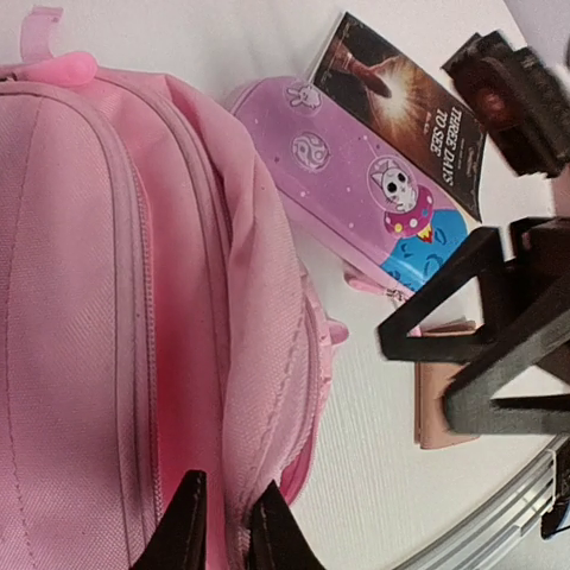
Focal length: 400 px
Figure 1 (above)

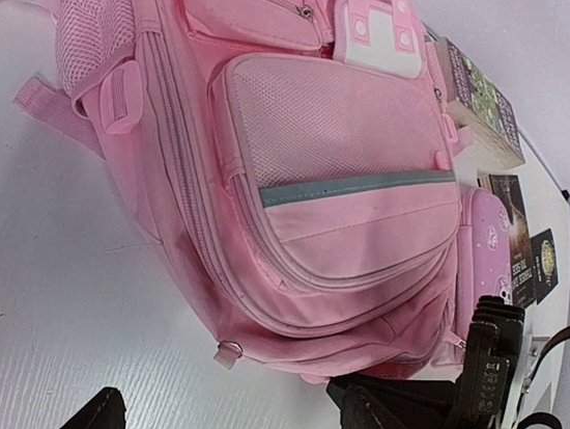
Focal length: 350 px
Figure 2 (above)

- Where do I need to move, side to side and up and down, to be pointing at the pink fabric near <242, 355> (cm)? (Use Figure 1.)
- Right by 0.2 centimeters, up by 3.1 centimeters.
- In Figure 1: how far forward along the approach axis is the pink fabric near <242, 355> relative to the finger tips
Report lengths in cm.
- 1.3 centimeters.
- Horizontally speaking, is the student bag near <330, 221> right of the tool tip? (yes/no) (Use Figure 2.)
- Yes.
